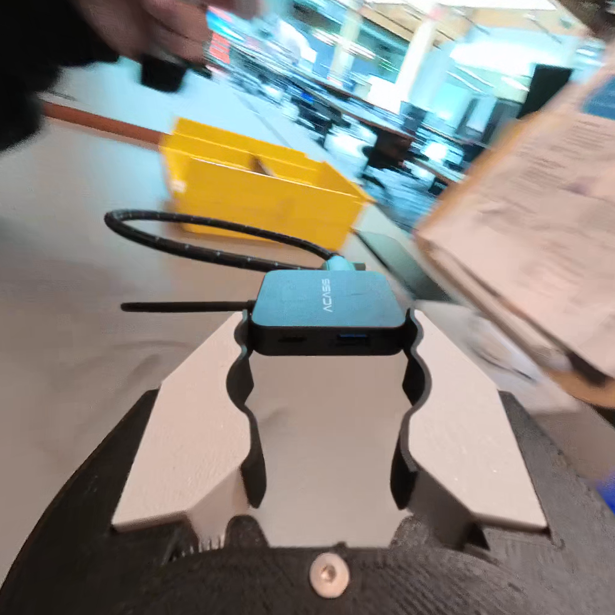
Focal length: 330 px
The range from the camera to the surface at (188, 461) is 69 millimeters.
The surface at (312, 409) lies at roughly 302 millimeters from the camera.
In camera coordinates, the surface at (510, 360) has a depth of 470 millimeters.
